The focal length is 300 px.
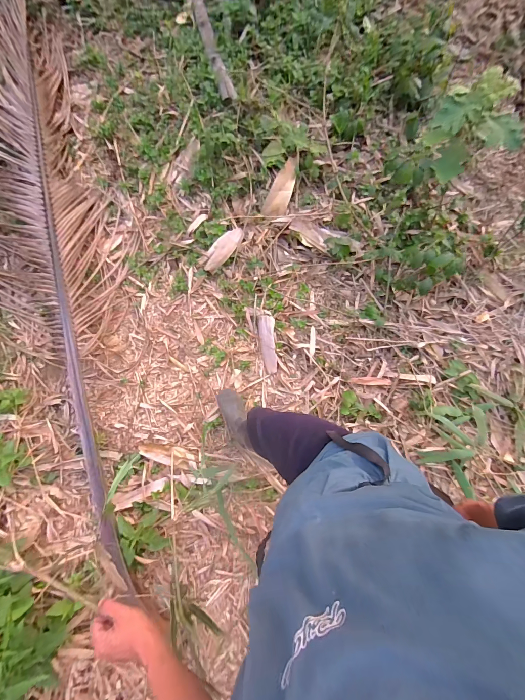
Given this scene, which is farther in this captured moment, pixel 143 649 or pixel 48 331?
pixel 48 331

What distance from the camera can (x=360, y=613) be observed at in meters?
0.200

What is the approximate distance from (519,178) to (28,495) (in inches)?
122.56

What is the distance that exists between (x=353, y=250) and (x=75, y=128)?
182.8 centimetres

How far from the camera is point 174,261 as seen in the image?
5.199 ft

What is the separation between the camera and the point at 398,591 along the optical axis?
0.195 meters

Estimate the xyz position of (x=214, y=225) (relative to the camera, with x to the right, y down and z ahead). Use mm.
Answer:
(-255, -654, 1580)

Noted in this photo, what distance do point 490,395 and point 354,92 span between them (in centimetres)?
182.1

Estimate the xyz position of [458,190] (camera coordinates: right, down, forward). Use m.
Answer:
(1.120, -0.912, 1.714)

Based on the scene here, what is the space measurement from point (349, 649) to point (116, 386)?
1457 mm

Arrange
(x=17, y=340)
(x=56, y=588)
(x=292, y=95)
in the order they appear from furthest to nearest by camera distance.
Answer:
(x=292, y=95) > (x=17, y=340) > (x=56, y=588)

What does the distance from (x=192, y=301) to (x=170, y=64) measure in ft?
5.246

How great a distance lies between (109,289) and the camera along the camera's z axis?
1546 millimetres

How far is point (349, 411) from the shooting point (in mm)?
1338

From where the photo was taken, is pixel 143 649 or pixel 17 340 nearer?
pixel 143 649

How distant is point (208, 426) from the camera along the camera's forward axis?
1.361 metres

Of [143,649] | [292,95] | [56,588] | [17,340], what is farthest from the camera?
[292,95]

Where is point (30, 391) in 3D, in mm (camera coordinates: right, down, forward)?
(-1123, 202, 1453)

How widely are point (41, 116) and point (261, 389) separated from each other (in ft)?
6.642

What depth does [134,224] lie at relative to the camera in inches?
65.16

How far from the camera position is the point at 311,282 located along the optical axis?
1.562 m

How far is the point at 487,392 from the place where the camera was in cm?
140.6

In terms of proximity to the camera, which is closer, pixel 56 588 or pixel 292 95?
pixel 56 588
